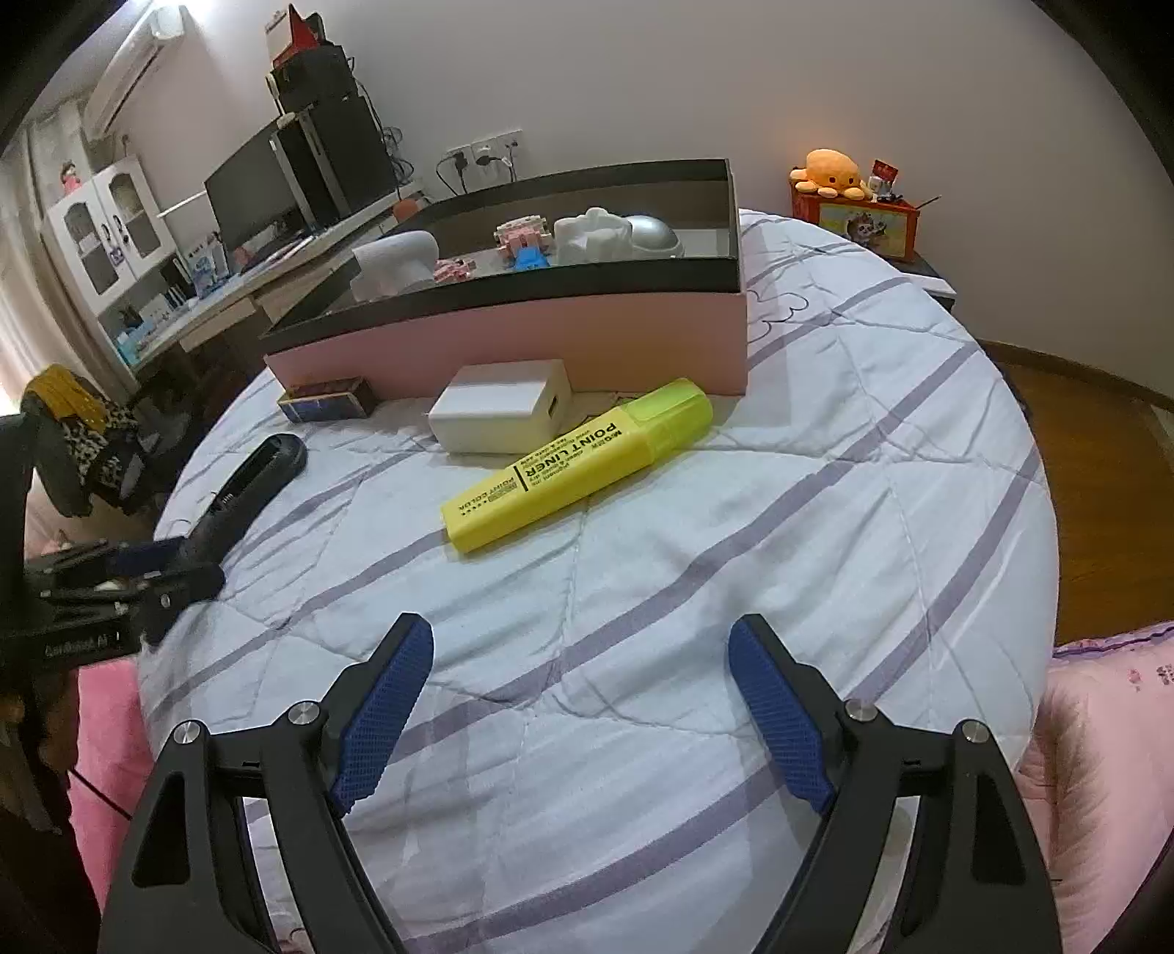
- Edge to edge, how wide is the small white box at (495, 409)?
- Approx. 59mm
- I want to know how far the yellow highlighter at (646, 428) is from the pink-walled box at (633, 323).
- Approx. 44mm
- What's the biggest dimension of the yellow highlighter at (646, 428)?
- Approx. 102mm
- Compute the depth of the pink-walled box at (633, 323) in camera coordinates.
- Approx. 162mm
